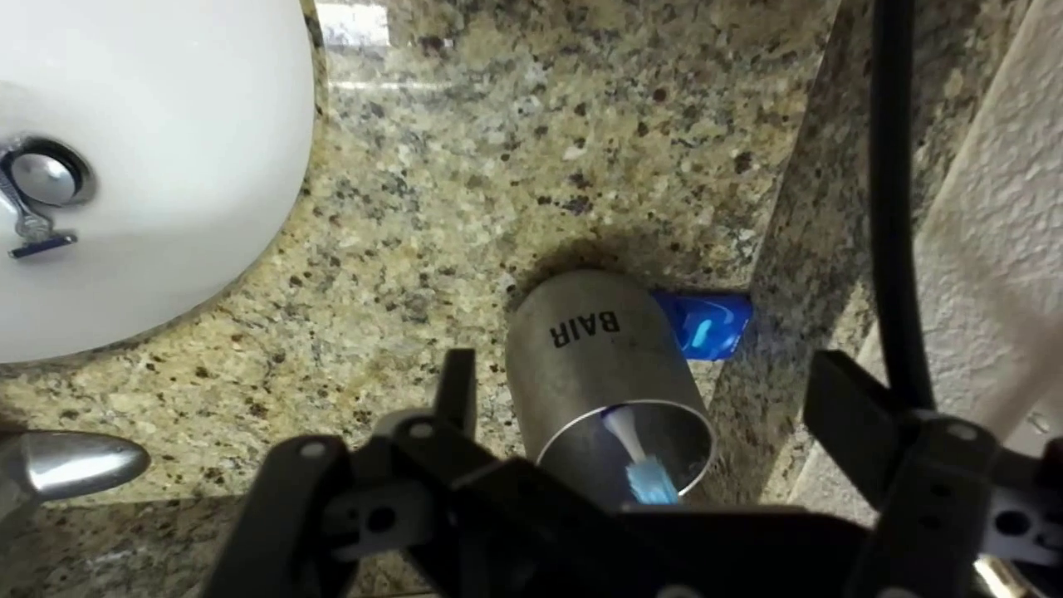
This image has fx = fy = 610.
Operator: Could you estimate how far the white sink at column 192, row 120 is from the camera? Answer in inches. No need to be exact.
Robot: 10 in
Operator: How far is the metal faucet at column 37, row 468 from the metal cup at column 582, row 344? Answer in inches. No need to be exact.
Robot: 13 in
